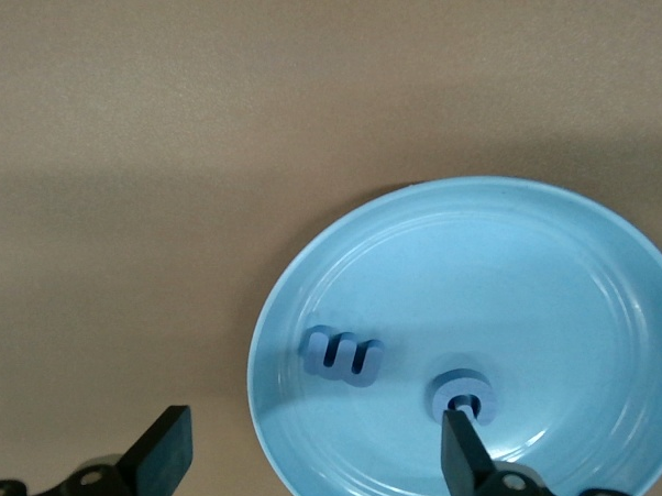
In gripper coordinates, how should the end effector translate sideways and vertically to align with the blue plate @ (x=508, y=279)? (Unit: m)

0.085 to the right, 0.054 up

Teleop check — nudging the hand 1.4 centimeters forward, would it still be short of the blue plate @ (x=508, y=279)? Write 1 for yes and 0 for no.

1

